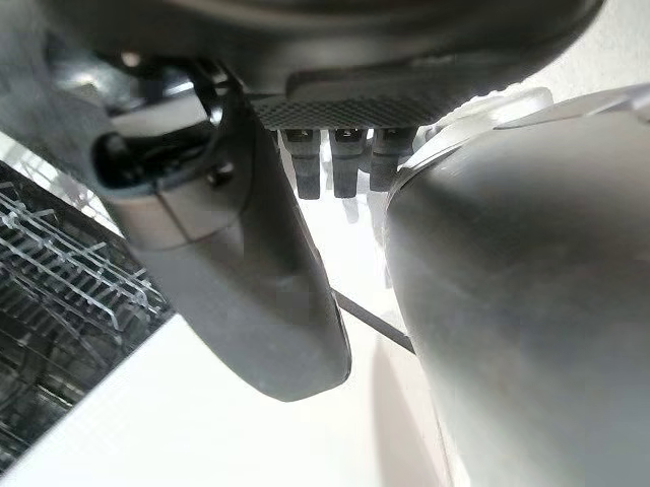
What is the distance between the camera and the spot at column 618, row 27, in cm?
~56.6 centimeters
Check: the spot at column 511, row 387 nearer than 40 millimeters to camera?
no
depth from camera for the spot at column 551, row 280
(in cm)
~7.3 centimeters
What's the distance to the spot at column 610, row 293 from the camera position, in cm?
~6.2 centimeters
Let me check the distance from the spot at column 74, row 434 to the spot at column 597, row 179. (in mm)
~408 millimeters
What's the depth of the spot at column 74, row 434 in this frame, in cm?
~28.1 centimeters
